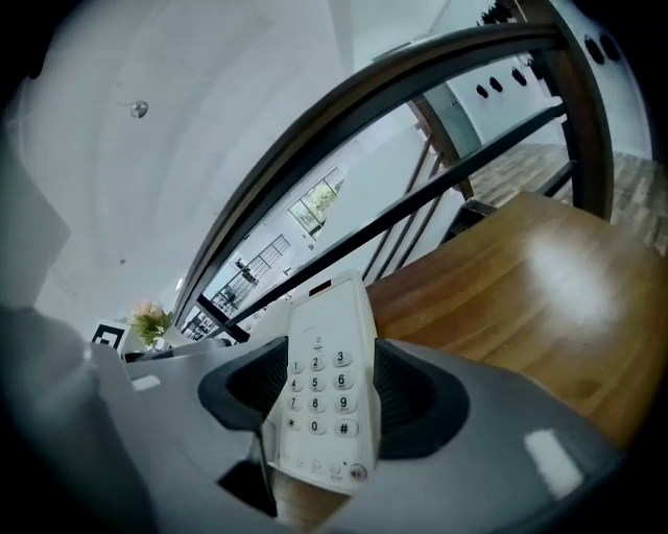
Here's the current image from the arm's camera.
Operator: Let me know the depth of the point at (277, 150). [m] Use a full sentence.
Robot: Along the camera's viewing axis, the point at (277, 150) is 0.296 m out.
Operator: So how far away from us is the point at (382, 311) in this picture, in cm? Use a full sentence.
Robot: The camera sees the point at (382, 311) at a depth of 27.6 cm.
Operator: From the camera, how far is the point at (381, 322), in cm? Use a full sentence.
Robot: The distance from the camera to the point at (381, 322) is 25.6 cm.
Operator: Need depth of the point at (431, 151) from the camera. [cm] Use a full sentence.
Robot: The z-distance from the camera to the point at (431, 151) is 135.9 cm.
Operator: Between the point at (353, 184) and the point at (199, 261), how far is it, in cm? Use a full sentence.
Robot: As the crow flies, the point at (199, 261) to the point at (353, 184) is 185.4 cm.
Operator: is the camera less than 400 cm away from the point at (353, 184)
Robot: yes
